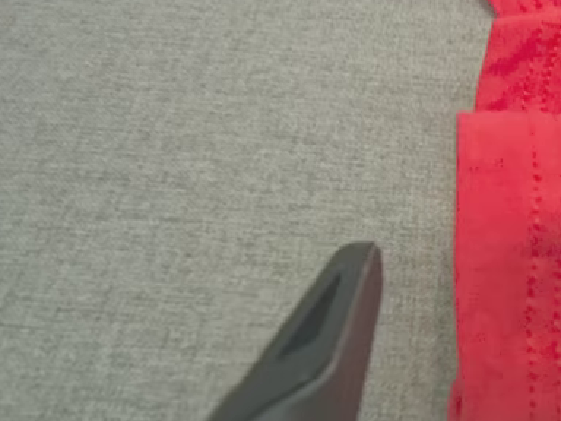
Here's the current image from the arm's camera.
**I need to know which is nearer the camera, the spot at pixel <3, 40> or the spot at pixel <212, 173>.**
Comparing how far the spot at pixel <3, 40> and the spot at pixel <212, 173> are from the camera, the nearer is the spot at pixel <212, 173>.

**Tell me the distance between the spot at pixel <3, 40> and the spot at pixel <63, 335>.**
The distance from the spot at pixel <3, 40> to the spot at pixel <63, 335> is 0.101m.

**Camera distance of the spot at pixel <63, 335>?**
By my estimate, the spot at pixel <63, 335> is 0.152m from the camera.

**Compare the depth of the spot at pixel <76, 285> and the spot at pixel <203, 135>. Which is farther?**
Of the pair the spot at pixel <76, 285> and the spot at pixel <203, 135>, the one farther out is the spot at pixel <203, 135>.

